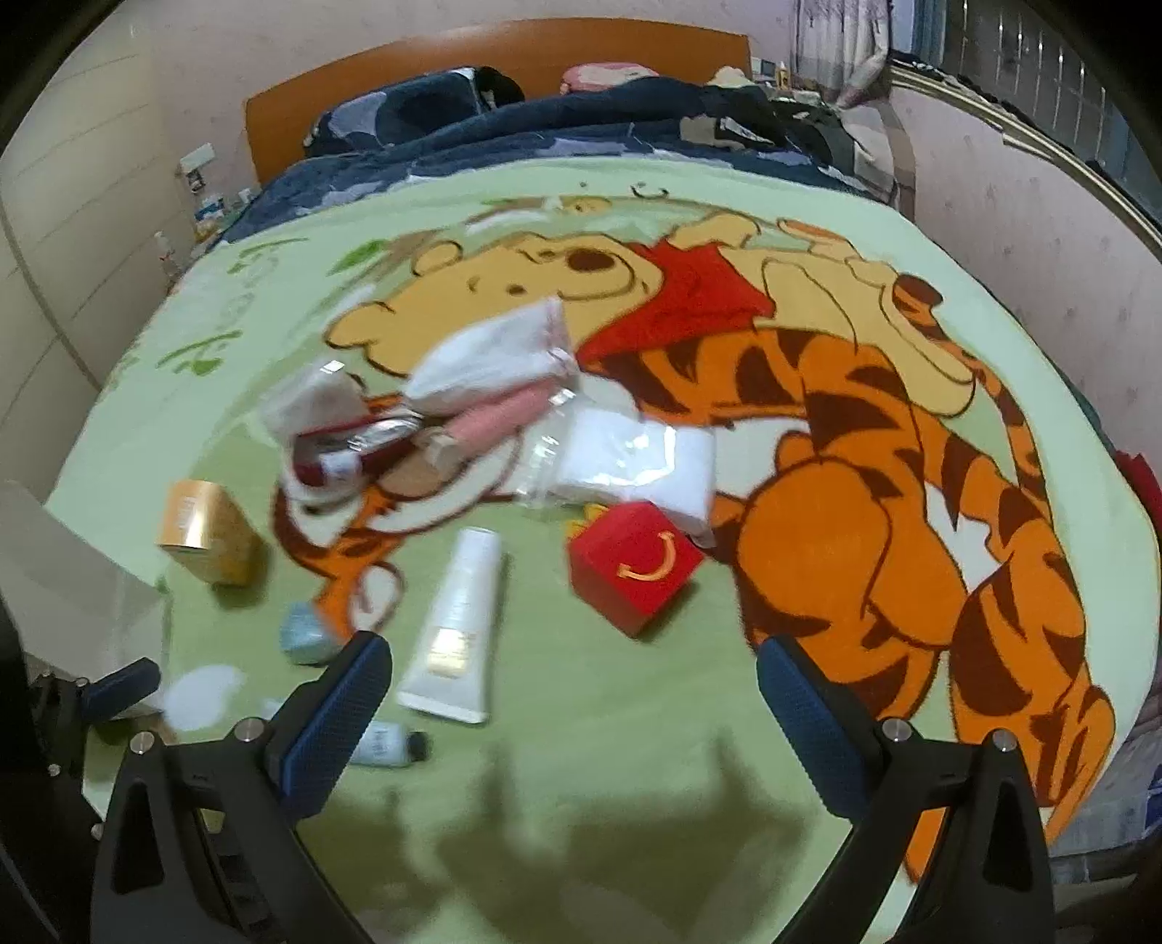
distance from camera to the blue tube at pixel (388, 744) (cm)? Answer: About 19.4 cm from the camera.
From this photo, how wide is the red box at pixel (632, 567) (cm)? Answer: Best guess: 6.2 cm.
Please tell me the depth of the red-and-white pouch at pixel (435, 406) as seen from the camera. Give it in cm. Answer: Close to 29.3 cm.
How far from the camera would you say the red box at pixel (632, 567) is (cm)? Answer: Roughly 21.8 cm.
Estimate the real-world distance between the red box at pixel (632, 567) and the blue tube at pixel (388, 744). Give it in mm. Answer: It's about 158 mm.
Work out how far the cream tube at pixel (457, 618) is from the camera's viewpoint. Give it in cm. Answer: About 22.2 cm from the camera.
